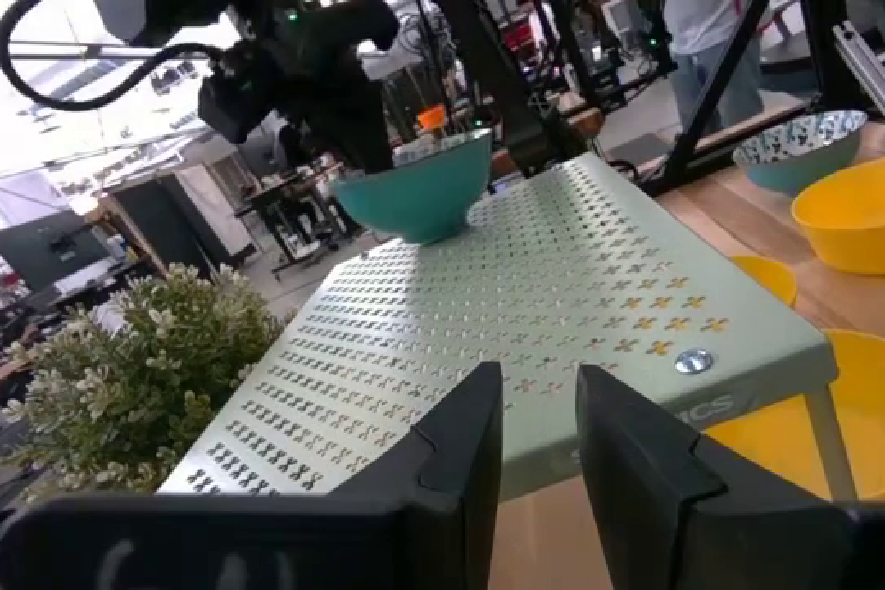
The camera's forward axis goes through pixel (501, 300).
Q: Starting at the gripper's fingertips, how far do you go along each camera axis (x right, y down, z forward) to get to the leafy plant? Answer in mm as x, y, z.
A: (-235, 22, 202)
